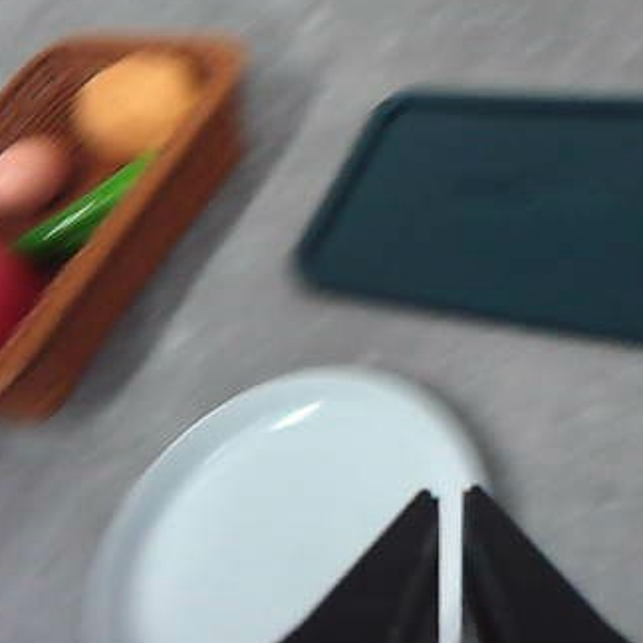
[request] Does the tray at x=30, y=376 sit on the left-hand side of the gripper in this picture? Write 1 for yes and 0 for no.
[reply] 1
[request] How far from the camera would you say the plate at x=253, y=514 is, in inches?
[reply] 16.7
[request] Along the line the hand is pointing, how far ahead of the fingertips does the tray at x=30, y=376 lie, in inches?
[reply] 13.0
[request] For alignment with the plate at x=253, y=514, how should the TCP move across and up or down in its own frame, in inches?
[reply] left by 3.6 and down by 6.9
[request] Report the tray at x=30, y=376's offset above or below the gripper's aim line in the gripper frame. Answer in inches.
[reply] down by 5.4
